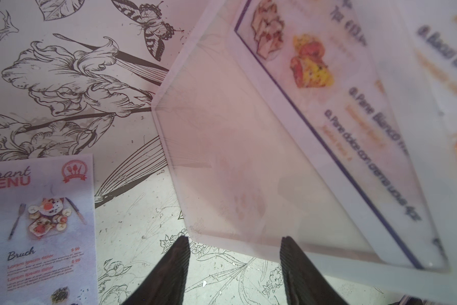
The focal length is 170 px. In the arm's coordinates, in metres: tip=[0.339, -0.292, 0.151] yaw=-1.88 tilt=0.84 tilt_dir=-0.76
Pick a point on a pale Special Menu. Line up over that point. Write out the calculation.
Pale Special Menu: pixel (48, 269)
Going straight down, the gripper lands at: (194, 223)
Error right in the picture ≈ -0.125 m
Error up in the picture ≈ -0.034 m
Picture right, in the arm's axes = (cos(yaw), sin(yaw)) = (cos(-1.88), sin(-1.88)) = (-0.304, -0.953)
Picture up, in the arm's axes = (-sin(yaw), cos(yaw)) = (0.953, -0.304)
Move = error right × picture right + error up × picture up = -0.125 × (-0.304, -0.953) + (-0.034) × (0.953, -0.304) = (0.006, 0.129) m
New position = tip + move = (0.339, -0.292) + (0.006, 0.129) = (0.345, -0.163) m
Length of the move = √(0.006² + 0.129²) = 0.129 m
Already lined up (within 0.02 m)? 0.129 ≥ 0.02, so no
